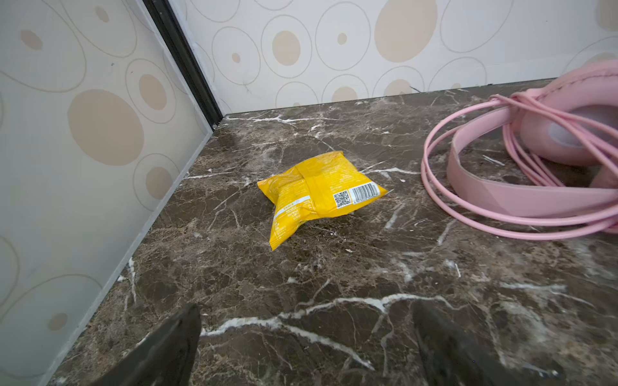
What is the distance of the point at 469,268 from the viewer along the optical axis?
20.7 centimetres

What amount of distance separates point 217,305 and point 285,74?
43.1cm

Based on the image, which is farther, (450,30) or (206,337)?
(450,30)

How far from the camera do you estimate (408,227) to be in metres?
0.244

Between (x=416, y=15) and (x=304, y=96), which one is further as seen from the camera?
(x=304, y=96)

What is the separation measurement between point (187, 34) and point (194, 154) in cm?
22.8

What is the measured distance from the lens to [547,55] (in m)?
0.389

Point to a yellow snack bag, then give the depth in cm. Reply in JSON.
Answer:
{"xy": [317, 190], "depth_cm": 22.7}

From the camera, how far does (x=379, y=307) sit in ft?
0.654

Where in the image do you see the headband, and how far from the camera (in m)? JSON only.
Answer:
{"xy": [494, 192], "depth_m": 0.211}

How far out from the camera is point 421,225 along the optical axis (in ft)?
0.798

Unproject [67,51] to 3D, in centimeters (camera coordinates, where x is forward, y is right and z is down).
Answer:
(28.4, -31.5, -17.4)

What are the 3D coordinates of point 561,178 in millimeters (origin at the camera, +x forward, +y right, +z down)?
(254, 300, -16)

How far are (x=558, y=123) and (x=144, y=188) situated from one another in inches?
22.42

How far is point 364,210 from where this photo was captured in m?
0.271

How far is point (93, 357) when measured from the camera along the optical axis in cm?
21.7

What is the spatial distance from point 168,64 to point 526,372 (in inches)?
25.17

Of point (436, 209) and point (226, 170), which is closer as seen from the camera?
point (436, 209)

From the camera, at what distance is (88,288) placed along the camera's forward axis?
0.298 metres
